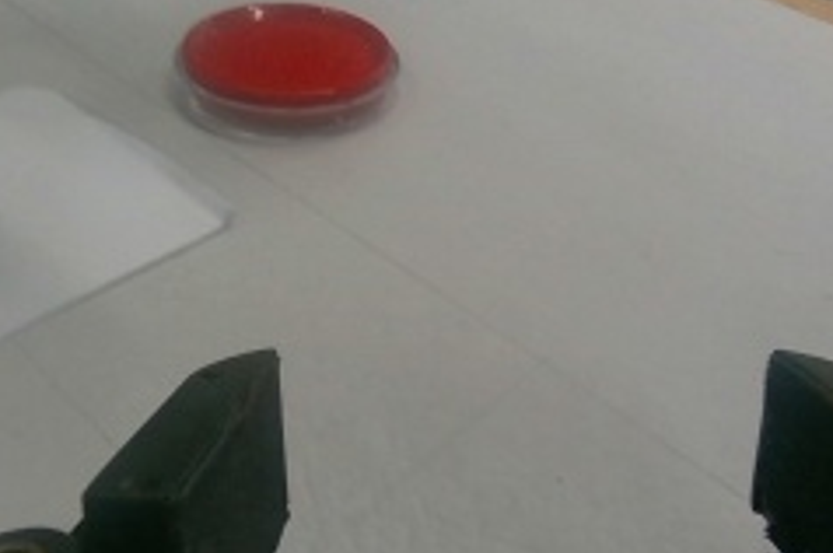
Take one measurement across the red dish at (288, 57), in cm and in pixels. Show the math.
True size ≈ 7.5 cm
Edge pixels: (180, 64), (397, 64)
Size in pixels = 397 - 180 = 217 px
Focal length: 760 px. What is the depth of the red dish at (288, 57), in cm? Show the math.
Depth = focal length * true size / size in pixels = 760 * 7.5 / 217 = 26.3 cm
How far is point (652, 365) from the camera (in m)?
0.20
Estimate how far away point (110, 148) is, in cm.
24.4
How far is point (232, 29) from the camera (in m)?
0.28
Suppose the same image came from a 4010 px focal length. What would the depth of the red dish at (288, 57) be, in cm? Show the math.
Depth = focal length * true size / size in pixels = 4010 * 7.5 / 217 = 138.6 cm
